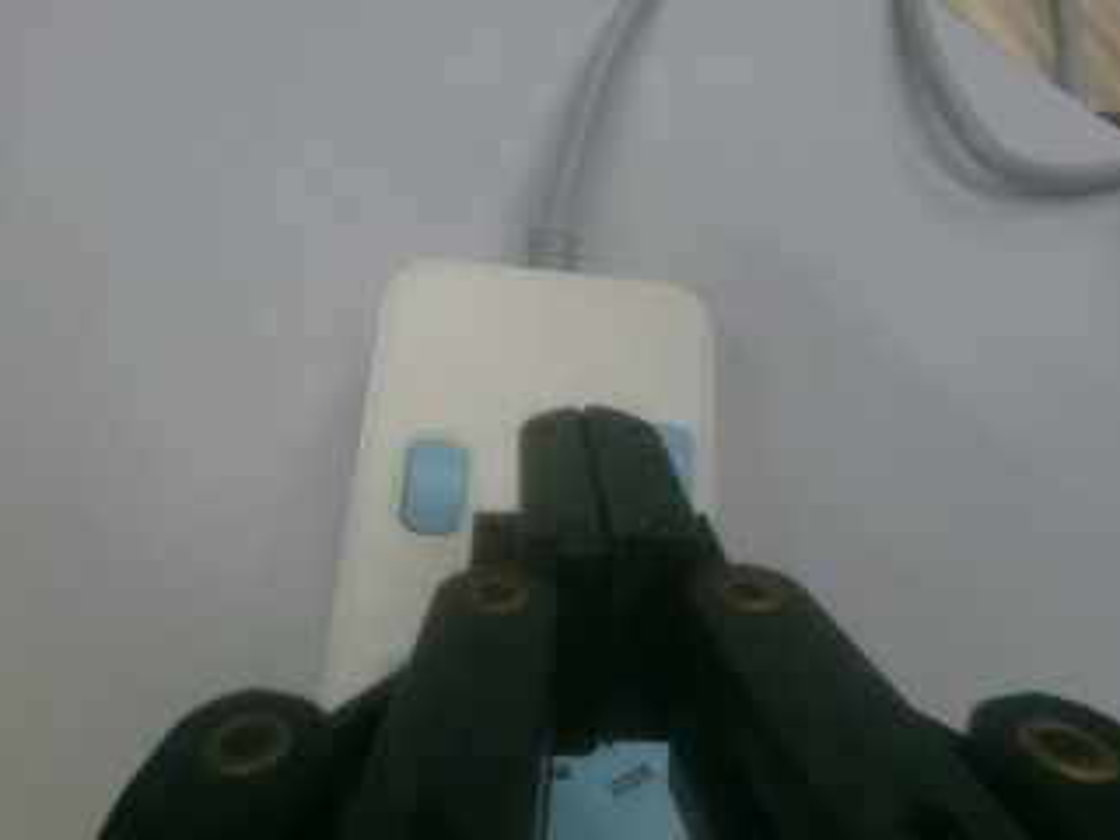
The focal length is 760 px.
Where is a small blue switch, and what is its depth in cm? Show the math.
Pixel: (435, 491)
Endpoints: (435, 442), (435, 533)
Apparent size = 533 - 442 = 91 px
Physical size ≈ 1.8 cm
Distance from the camera = focal length × physical size / apparent size = 760 × 1.8 / 91 = 15.0 cm
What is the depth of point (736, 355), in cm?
19.3
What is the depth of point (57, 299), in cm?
18.5
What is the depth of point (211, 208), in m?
0.196
